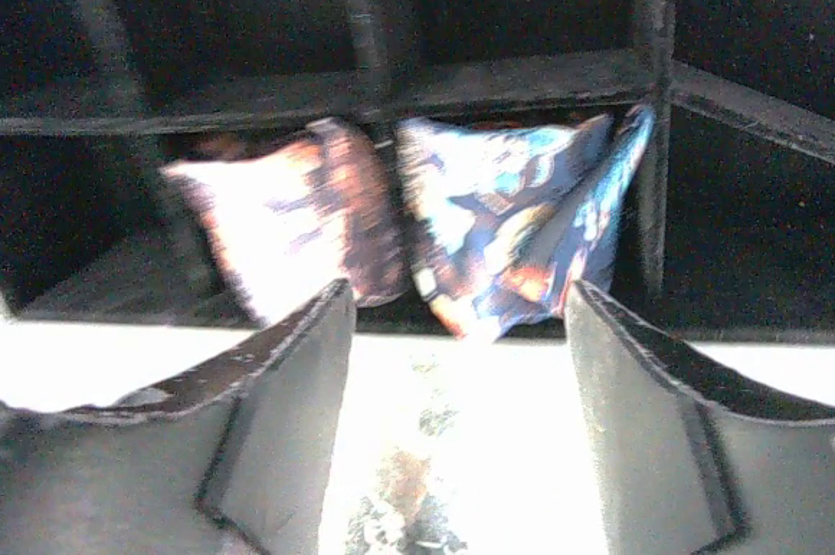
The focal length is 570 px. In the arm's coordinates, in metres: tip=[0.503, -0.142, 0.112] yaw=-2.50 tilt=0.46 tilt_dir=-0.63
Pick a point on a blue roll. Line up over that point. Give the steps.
Blue roll: at (504, 217)
Going straight down, the gripper lands at: (473, 243)
Error right in the image: about 0.009 m
Error up in the image: about 0.009 m
Image right, in the arm's axes = (cos(yaw), sin(yaw)) = (cos(-2.50), sin(-2.50)) = (-0.801, -0.598)
Image up, in the arm's axes = (-sin(yaw), cos(yaw)) = (0.598, -0.801)
Move = error right * image right + error up * image up = 0.009 * (-0.801, -0.598) + 0.009 * (0.598, -0.801) = (-0.002, -0.013) m
New position = tip + move = (0.503, -0.142) + (-0.002, -0.013) = (0.501, -0.155) m
Length of the move = sqrt((-0.002)^2 + (-0.013)^2) = 0.013 m
Lined up before moving (within 0.02 m)? 0.013 < 0.02, so yes
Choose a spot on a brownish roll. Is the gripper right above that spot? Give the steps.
Brownish roll: at (295, 226)
Going straight down, the gripper lands at: (473, 243)
Error right in the image: about -0.056 m
Error up in the image: about 0.003 m
Image right, in the arm's axes = (cos(yaw), sin(yaw)) = (cos(-2.50), sin(-2.50)) = (-0.801, -0.598)
Image up, in the arm's axes = (-sin(yaw), cos(yaw)) = (0.598, -0.801)
Move = error right * image right + error up * image up = -0.056 * (-0.801, -0.598) + 0.003 * (0.598, -0.801) = (0.047, 0.031) m
New position = tip + move = (0.503, -0.142) + (0.047, 0.031) = (0.550, -0.111) m
Length of the move = sqrt(0.047^2 + 0.031^2) = 0.056 m
Lined up (within 0.02 m)? 0.056 >= 0.02, so no
